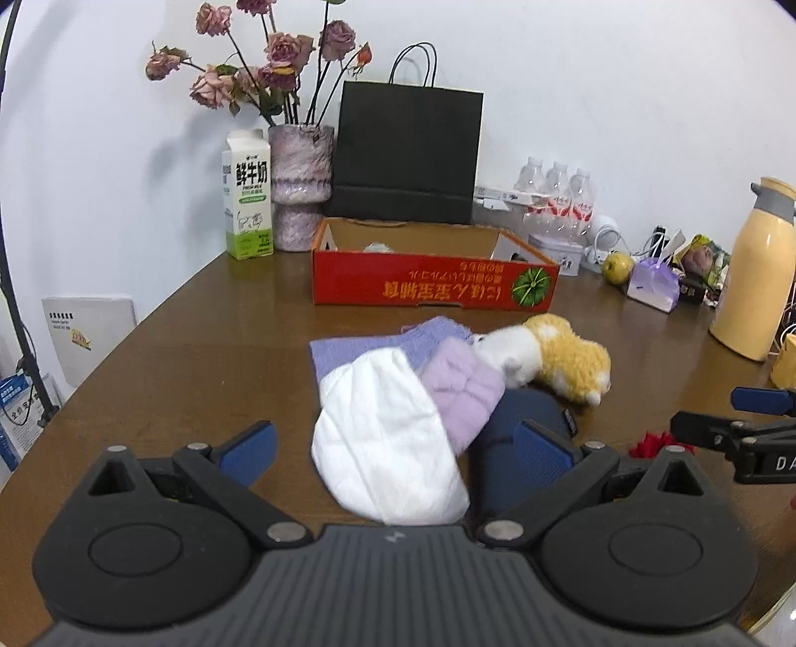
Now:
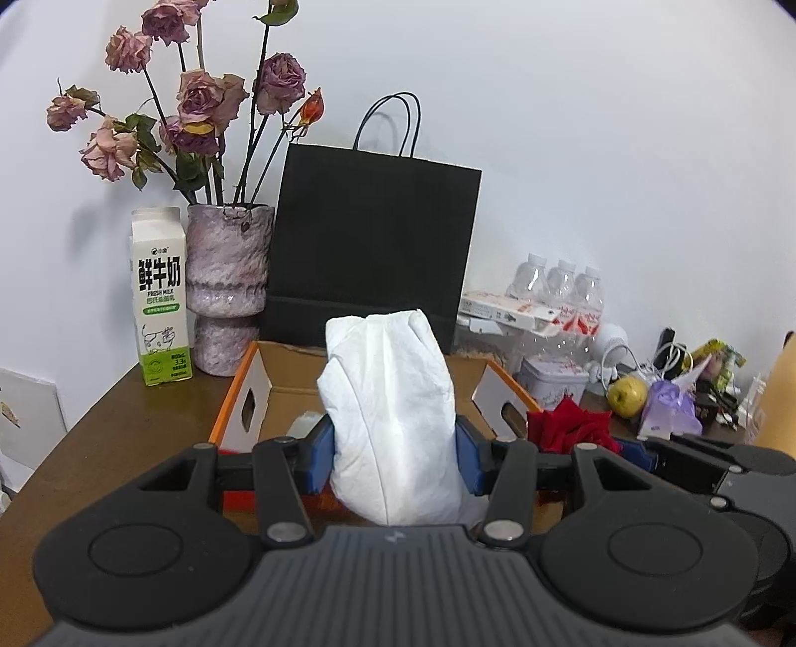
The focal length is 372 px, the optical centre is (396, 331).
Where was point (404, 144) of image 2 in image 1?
[426, 78]
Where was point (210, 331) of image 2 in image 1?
[288, 217]
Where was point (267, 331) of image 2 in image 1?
[334, 211]
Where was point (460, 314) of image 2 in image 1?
[476, 197]
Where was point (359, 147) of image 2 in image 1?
[394, 82]
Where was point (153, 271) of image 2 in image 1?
[247, 172]
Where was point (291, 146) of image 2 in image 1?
[345, 82]
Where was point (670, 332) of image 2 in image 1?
[661, 230]
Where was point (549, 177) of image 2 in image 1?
[541, 100]
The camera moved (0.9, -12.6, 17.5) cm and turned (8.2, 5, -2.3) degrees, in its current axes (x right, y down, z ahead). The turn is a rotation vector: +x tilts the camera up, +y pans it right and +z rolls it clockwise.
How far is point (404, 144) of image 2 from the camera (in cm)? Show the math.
Same point in image 1: (426, 78)
Lens distortion: too large to triangulate
Depth by eye: about 51.2 cm
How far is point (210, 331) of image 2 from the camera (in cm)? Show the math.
Same point in image 1: (288, 217)
Lens distortion: too large to triangulate
Depth by eye: about 46.4 cm
